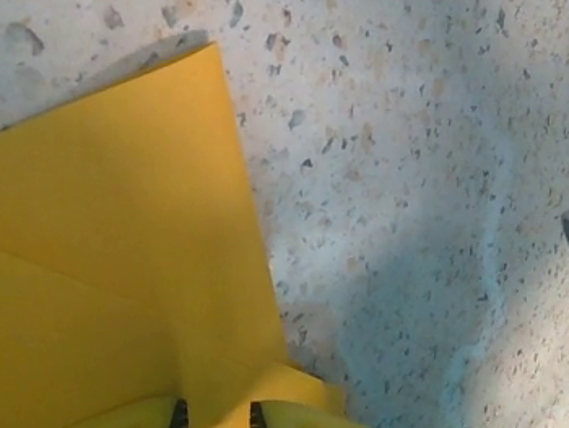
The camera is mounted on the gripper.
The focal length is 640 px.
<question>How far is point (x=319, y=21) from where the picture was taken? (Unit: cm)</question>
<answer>10.0</answer>
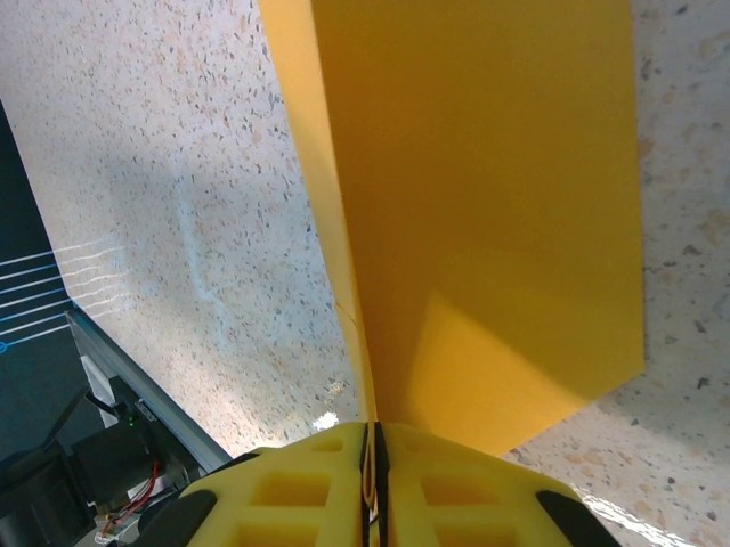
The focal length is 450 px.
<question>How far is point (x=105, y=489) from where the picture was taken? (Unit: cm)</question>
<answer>39.3</answer>
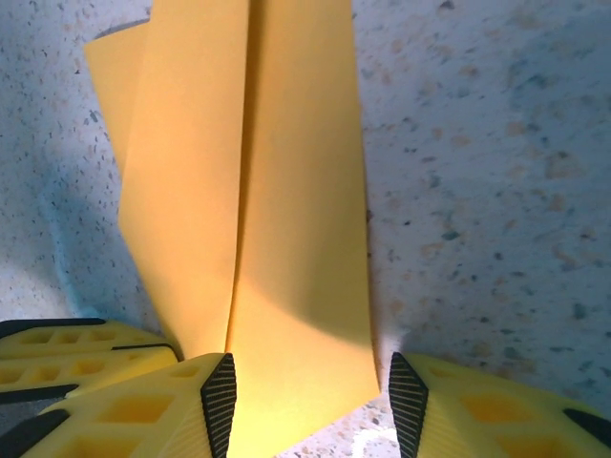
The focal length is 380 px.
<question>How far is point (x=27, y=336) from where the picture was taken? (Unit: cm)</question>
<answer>14.2</answer>
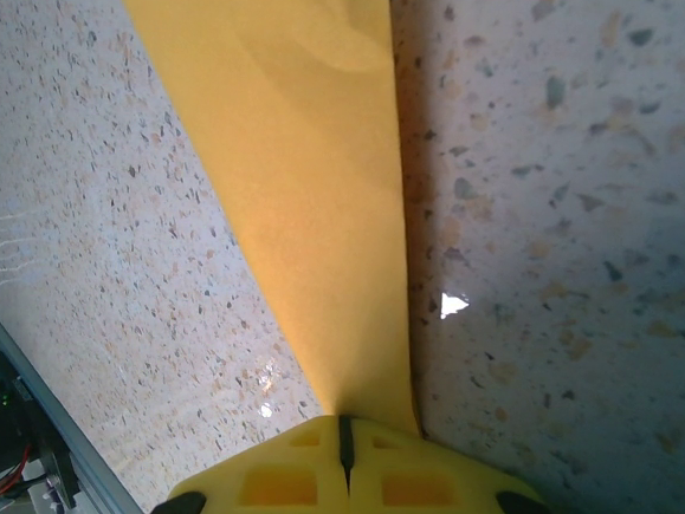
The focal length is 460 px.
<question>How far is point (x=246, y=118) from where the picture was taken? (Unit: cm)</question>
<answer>8.6</answer>
